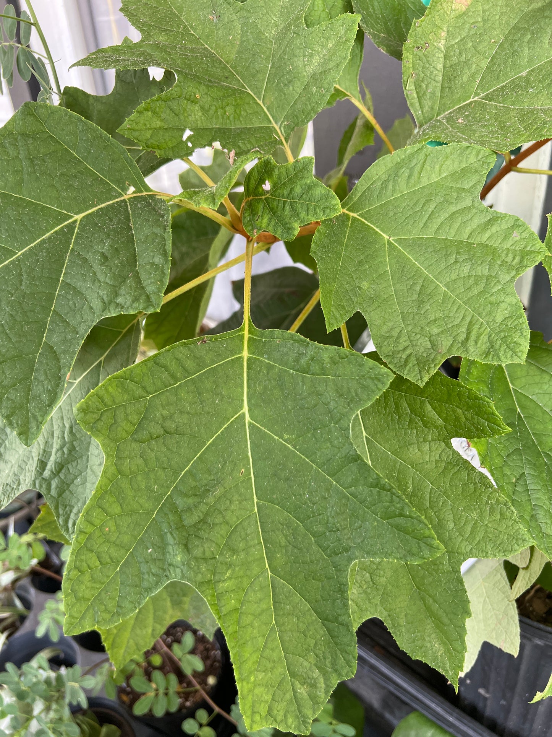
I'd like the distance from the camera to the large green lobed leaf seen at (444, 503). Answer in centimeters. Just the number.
40
